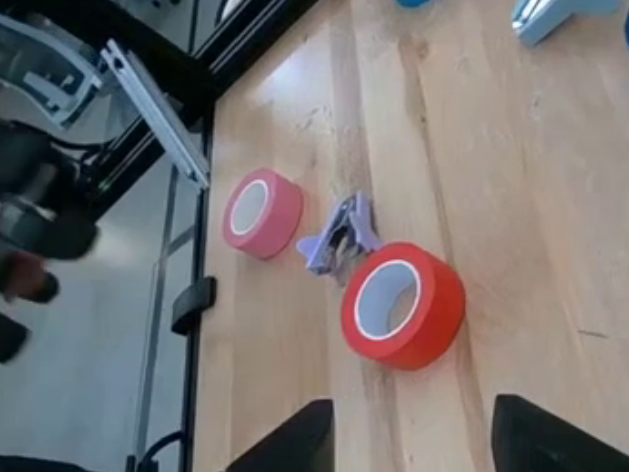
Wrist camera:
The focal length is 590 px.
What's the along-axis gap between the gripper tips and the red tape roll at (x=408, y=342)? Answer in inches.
about 6.2 inches
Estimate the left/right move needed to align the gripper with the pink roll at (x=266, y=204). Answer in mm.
left 72 millimetres
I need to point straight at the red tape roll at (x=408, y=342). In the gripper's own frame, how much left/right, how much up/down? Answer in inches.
right 0.5 inches and down 2.0 inches
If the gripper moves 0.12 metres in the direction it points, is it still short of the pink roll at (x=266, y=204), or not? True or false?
true
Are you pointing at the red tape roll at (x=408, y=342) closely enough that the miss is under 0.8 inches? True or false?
false
